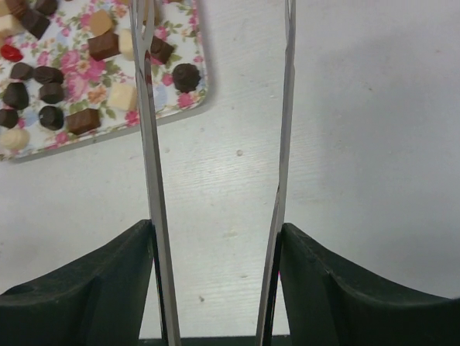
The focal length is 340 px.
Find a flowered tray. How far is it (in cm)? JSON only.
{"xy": [58, 50], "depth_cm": 39.7}
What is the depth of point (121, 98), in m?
0.35
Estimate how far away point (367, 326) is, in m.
0.06
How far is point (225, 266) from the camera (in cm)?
33.1
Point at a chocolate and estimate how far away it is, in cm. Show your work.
Pixel: (83, 122)
Edges: (67, 128), (98, 116)
Span in the image = sqrt((98 - 67)^2 + (128 - 116)^2) = 33 px
True span: about 3.8 cm
Depth = focal length * true span / span in the image = 340 * 3.8 / 33 = 39.2 cm
